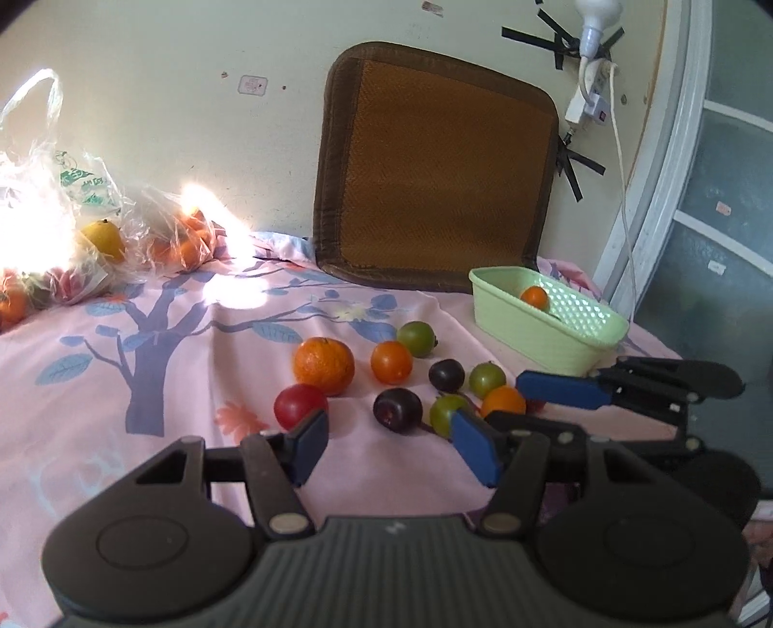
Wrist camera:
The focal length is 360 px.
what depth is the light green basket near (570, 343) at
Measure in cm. 29.8
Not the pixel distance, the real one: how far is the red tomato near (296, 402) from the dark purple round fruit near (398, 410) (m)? 0.058
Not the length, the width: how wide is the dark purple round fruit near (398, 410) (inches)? 1.2
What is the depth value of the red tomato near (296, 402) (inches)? 7.2
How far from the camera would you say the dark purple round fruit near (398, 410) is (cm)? 20.3
